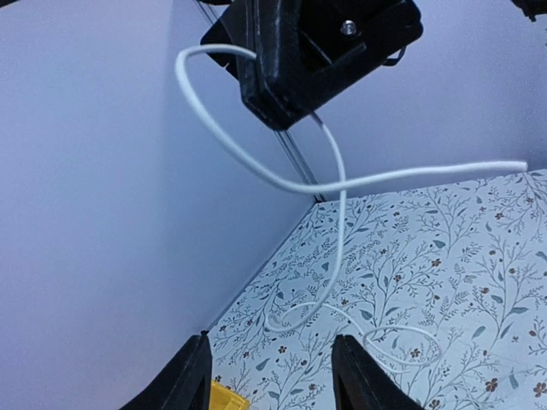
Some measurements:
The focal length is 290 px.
[INFO] the floral mat seen at (376, 248) observed depth (cm): 58.5
[INFO] pixel (88, 134) z-depth (cm): 53.8
[INFO] range to pixel (417, 52) (cm): 53.2
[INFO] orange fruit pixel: orange fruit not found
